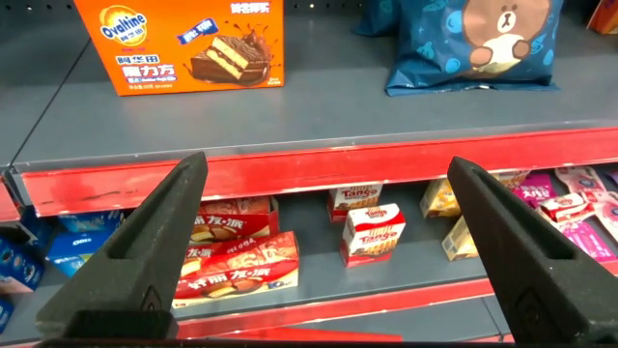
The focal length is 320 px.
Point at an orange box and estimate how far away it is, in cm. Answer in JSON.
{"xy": [183, 44], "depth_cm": 31.8}
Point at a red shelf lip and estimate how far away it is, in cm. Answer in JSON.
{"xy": [108, 188], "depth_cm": 28.2}
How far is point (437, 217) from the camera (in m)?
0.767
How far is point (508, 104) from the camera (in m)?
0.352
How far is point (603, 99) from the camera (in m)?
0.368
